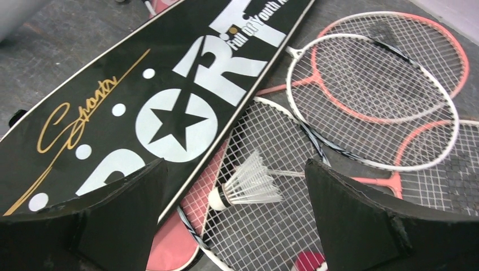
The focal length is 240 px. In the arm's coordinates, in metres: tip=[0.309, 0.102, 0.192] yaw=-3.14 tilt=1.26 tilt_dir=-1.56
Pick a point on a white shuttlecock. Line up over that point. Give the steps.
White shuttlecock: at (250, 188)
Where the gripper would land: (237, 192)
Offset right in the picture ≈ 0.014 m
Offset up in the picture ≈ 0.003 m
Picture right, in the arm's axes = (cos(yaw), sin(yaw)) = (cos(-3.14), sin(-3.14)) = (-1.000, -0.002)
Picture up, in the arm's axes = (-sin(yaw), cos(yaw)) = (0.002, -1.000)
Move = offset right · picture right + offset up · picture up = 0.014 · (-1.000, -0.002) + 0.003 · (0.002, -1.000) = (-0.014, -0.003) m
Target = tip + move = (0.309, 0.102) + (-0.014, -0.003) = (0.295, 0.099) m
Distance to move = √((-0.014)² + (-0.003)²) = 0.014 m
Already lined up (within 0.02 m)? 0.014 < 0.02, so yes
